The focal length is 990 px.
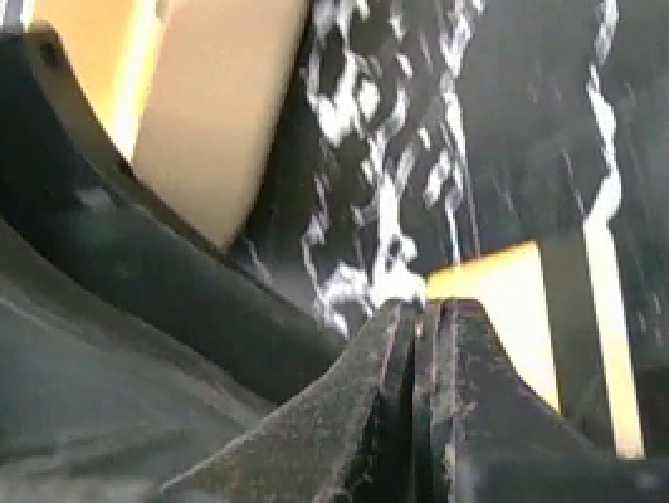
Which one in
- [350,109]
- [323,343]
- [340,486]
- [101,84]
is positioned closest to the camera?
[340,486]

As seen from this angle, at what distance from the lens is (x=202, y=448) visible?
193mm

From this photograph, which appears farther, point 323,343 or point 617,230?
point 323,343

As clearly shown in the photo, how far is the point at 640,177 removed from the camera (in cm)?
17.9

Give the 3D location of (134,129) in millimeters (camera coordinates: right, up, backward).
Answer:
(-49, 30, -253)

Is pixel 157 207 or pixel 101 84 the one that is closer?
pixel 157 207

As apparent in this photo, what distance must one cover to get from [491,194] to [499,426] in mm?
124

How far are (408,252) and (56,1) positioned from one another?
0.164 m

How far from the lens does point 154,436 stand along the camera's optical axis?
0.193m

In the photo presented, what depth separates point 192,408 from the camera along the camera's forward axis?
0.626ft

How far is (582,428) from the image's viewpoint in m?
0.186

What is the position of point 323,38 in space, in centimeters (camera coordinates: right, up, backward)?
(-0.3, 5.7, -26.8)

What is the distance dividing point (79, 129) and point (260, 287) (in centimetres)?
5.5

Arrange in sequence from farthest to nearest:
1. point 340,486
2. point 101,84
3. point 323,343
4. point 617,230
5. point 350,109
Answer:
point 101,84, point 350,109, point 323,343, point 617,230, point 340,486

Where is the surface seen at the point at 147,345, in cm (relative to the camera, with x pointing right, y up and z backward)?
(-3.4, -1.7, -19.0)

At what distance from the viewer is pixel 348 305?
0.823 feet

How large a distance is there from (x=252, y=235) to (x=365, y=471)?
206 mm

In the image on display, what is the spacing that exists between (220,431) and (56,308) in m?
0.037

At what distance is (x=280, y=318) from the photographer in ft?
0.755

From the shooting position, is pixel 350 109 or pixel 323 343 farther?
pixel 350 109

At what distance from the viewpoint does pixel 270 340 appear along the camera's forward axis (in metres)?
0.231

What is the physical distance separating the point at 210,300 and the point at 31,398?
0.163 feet

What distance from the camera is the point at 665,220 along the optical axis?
6.82 inches
